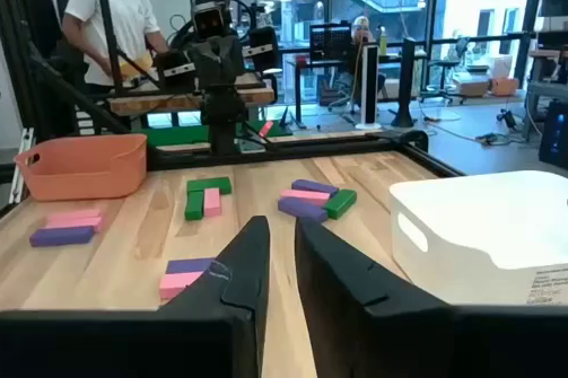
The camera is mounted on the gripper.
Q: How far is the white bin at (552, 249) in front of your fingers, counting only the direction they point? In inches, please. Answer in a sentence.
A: Depth-wise, along the approach, the white bin at (552, 249) lies in front of the fingers by 9.8 inches.
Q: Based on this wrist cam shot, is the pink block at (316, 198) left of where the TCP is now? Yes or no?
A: no
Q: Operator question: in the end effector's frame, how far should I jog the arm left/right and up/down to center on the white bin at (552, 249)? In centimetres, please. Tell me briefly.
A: Move 31.8 centimetres to the right and 16.4 centimetres down.
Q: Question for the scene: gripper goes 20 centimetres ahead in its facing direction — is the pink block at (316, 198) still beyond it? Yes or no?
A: yes
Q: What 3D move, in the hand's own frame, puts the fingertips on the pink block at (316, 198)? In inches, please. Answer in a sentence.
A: The gripper should go 3.3 inches to the right, 6.7 inches down and 15.8 inches forward.
